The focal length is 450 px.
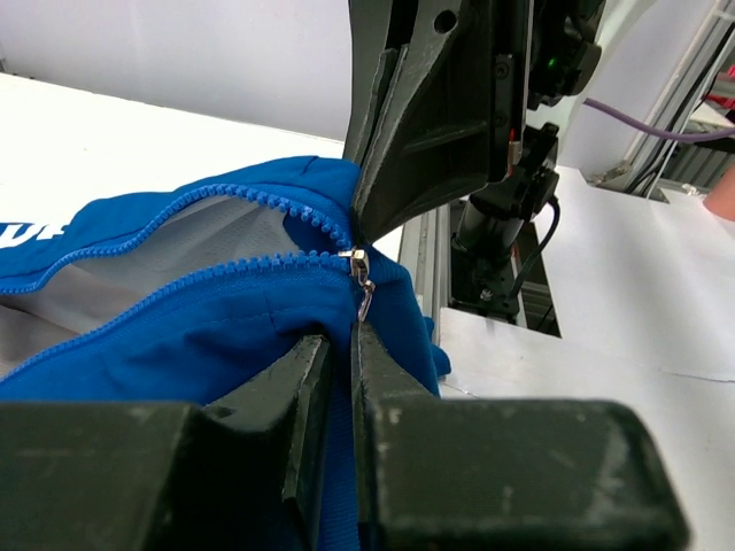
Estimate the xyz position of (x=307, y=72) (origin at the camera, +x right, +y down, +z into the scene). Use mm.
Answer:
(-80, -320, 693)

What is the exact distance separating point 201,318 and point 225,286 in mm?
14

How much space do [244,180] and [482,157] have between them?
0.322 feet

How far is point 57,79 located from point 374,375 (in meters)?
0.91

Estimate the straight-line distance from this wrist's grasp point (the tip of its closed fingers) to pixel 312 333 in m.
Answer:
0.02

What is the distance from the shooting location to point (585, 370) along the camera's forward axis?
1.351 feet

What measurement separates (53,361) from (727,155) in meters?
1.19

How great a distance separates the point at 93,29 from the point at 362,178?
0.78 metres

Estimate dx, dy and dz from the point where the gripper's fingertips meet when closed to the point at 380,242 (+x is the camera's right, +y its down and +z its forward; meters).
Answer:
(0.030, -0.059, 0.360)

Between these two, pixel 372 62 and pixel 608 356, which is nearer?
pixel 372 62

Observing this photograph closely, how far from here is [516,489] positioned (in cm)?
3.1

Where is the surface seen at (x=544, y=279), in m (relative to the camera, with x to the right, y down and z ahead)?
(0.210, 0.000, 0.507)

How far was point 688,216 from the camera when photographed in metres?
0.68

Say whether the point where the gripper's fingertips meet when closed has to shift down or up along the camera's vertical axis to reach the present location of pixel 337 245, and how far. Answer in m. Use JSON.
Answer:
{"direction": "up", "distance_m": 0.028}

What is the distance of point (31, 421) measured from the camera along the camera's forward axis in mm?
34

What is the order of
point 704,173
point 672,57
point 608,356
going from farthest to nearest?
point 704,173, point 672,57, point 608,356

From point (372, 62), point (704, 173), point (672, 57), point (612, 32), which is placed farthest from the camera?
point (704, 173)

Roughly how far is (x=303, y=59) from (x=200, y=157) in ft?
0.77

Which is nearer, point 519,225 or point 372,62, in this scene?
point 372,62

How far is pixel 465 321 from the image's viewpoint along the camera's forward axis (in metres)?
0.43

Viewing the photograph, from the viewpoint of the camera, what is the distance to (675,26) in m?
0.59

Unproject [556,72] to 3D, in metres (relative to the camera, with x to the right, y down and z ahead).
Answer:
(0.125, -0.131, 0.283)

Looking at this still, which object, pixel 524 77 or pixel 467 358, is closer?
pixel 524 77

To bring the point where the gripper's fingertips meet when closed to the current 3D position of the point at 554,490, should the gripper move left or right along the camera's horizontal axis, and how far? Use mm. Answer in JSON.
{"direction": "right", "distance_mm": 19}

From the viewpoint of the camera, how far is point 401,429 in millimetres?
35

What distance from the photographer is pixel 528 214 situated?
429 millimetres

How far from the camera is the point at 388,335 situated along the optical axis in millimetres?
167
